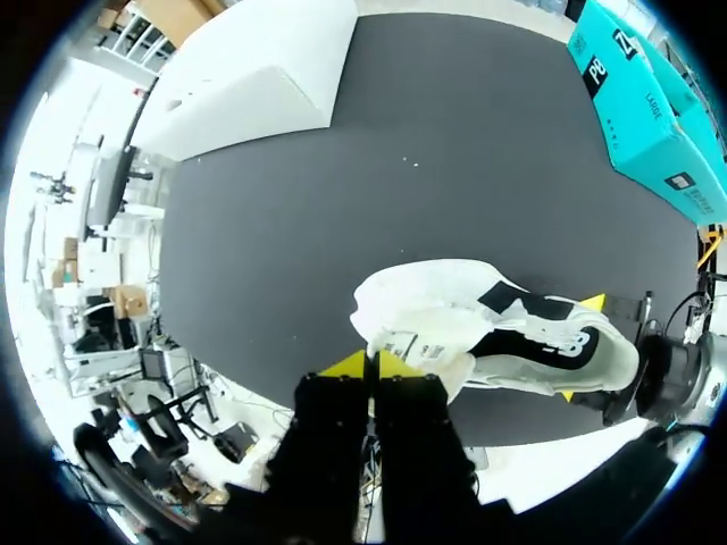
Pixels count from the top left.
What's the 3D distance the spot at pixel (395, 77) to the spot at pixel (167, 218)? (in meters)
0.507
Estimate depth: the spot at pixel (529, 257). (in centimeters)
22.2
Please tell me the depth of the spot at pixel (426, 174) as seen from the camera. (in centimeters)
24.8
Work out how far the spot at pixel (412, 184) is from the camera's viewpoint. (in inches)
9.9
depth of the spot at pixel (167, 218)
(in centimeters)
36.9
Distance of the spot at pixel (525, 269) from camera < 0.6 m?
Yep
